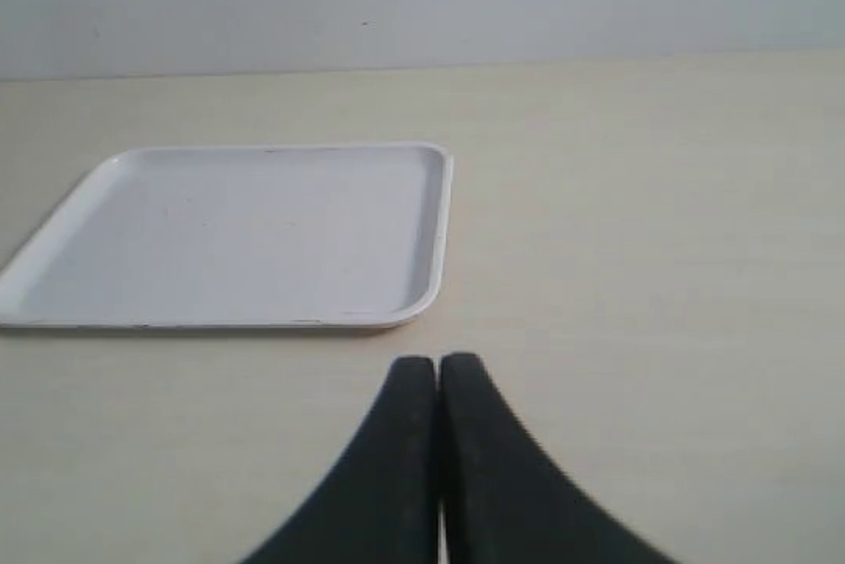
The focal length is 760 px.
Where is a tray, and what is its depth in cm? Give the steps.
Location: (232, 238)
Opposite edges: (34, 235), (445, 235)
Apparent size = 445 - 34 = 411 px
Actual size ≈ 25.9 cm
Depth = focal length * actual size / apparent size = 760 * 25.9 / 411 = 47.9 cm
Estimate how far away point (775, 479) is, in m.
0.32
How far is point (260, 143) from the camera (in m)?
0.59
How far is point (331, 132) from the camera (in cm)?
59.4
